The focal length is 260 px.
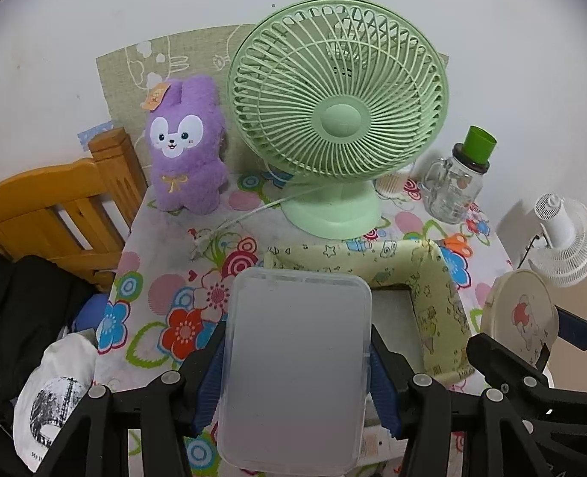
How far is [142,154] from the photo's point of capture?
43.3cm

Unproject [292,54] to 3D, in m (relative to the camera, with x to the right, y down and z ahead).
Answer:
(-0.001, -0.148, 0.172)

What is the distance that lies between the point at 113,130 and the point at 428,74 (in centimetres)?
46.9

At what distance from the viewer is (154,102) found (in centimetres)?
32.6

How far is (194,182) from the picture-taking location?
1.237ft

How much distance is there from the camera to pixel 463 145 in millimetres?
352

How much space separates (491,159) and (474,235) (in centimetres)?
24.2

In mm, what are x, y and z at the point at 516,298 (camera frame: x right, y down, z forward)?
(128, 31, 106)

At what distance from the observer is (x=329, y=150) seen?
24.5 centimetres

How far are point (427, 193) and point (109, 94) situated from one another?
0.610m

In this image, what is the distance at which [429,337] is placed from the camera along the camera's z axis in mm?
262

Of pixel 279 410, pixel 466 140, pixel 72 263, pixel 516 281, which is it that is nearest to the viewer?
pixel 279 410

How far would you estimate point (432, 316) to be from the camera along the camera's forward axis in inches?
10.29

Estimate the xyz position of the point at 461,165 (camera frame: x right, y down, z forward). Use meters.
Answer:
(0.275, -0.125, 0.358)

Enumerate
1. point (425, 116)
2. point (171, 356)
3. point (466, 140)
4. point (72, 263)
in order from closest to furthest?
point (425, 116) < point (171, 356) < point (466, 140) < point (72, 263)

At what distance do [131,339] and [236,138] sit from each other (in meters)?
0.367

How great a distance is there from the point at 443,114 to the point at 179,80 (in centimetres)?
37.4

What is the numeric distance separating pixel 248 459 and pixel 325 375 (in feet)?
0.151

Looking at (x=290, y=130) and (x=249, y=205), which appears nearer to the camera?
(x=290, y=130)

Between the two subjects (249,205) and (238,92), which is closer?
(238,92)

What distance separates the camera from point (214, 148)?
374mm

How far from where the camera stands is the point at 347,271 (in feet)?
0.940

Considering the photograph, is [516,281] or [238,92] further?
[238,92]
